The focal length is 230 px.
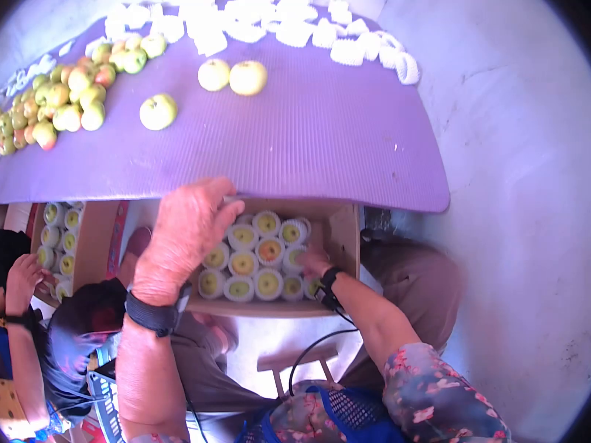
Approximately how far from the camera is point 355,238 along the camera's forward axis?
0.53 metres

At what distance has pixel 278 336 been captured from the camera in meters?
0.66

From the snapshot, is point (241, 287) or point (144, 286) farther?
point (241, 287)

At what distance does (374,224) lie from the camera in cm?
73.9

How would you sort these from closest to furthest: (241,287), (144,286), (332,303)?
1. (144,286)
2. (332,303)
3. (241,287)

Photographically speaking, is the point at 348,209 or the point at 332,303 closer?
the point at 332,303

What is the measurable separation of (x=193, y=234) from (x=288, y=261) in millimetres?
439

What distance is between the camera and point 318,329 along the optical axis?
68.3 cm

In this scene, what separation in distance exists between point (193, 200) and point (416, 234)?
19.87 inches

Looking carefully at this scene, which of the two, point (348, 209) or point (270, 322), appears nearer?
point (348, 209)

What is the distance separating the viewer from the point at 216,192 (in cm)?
21.8

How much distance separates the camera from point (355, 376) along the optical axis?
1.134ft

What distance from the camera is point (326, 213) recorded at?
2.200 feet

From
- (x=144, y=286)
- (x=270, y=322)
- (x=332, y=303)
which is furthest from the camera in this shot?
(x=270, y=322)

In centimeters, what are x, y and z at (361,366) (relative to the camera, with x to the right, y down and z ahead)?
(13.0, 27.5, 35.7)

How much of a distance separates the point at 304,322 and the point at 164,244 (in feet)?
1.98

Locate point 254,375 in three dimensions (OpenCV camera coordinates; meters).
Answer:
(-0.127, 0.496, 0.600)

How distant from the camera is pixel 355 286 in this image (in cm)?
39.5

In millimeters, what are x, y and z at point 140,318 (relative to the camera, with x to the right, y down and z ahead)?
(-145, 91, 163)

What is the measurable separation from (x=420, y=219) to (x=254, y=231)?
1.450 feet

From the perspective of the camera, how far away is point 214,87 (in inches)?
13.64

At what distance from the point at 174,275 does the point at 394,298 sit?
34.5 centimetres

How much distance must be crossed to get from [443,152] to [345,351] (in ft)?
2.21
